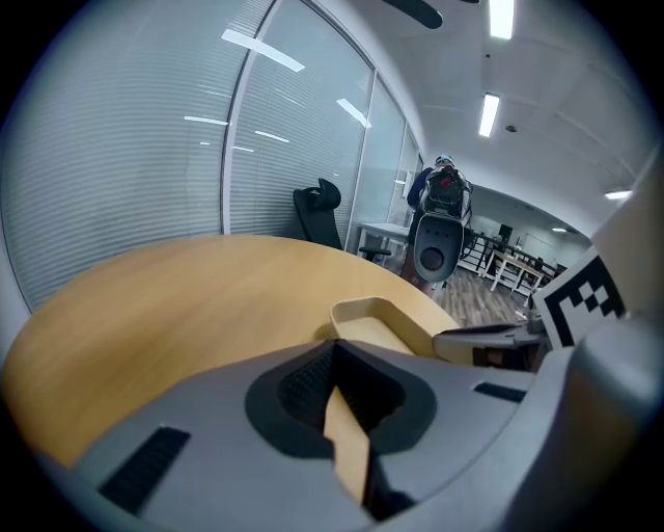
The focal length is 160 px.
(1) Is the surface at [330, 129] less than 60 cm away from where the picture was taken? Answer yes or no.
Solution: no
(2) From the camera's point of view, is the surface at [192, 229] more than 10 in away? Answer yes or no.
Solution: yes
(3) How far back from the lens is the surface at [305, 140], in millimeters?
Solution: Around 778 mm.
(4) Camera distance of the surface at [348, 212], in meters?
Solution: That's 1.38 m.
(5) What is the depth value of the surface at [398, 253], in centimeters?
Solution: 297 cm.
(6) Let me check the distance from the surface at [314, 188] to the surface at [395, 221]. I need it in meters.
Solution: approx 2.07 m
